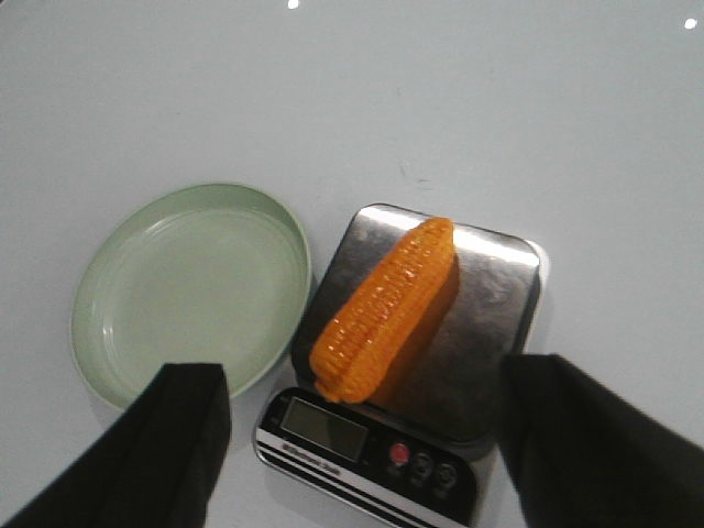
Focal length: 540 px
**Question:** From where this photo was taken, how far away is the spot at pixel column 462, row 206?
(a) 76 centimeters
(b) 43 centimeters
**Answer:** b

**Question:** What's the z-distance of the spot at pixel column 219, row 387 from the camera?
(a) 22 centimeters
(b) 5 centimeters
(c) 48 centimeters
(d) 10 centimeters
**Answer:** d

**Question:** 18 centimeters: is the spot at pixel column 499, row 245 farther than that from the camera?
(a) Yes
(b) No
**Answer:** a

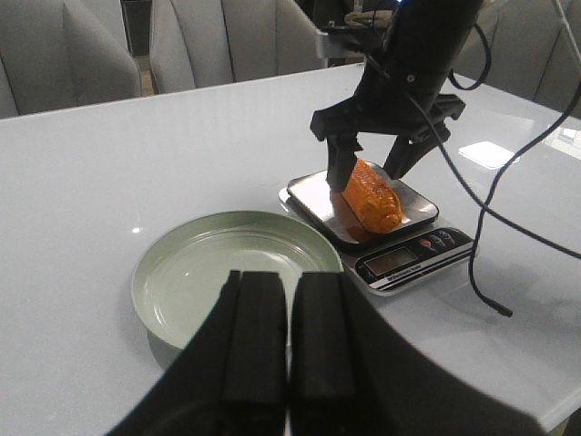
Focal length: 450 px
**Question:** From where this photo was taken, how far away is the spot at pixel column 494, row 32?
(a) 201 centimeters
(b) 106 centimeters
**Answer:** b

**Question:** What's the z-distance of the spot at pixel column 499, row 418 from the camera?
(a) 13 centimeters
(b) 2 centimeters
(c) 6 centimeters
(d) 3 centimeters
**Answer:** c

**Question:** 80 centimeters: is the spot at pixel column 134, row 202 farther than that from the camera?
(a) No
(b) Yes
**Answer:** a

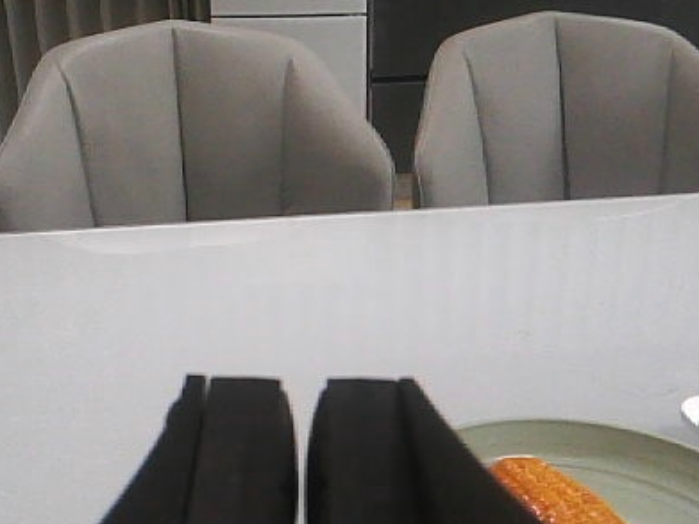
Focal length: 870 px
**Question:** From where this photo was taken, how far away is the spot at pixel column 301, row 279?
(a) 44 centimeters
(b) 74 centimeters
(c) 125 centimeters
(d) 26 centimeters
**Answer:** b

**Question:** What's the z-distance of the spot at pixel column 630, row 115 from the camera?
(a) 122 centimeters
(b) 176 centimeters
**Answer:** a

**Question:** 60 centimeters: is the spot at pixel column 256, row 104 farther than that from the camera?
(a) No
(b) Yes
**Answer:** b

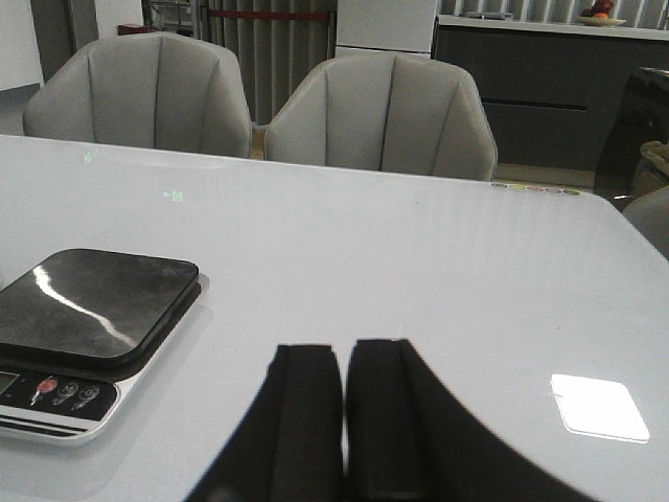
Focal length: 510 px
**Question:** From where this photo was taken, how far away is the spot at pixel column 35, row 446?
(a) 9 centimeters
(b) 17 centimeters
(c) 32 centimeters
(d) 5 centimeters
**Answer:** c

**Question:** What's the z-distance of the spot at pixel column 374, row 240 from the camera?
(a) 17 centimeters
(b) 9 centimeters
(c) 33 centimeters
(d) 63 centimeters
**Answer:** d

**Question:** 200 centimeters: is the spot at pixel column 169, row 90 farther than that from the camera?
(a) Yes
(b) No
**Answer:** b

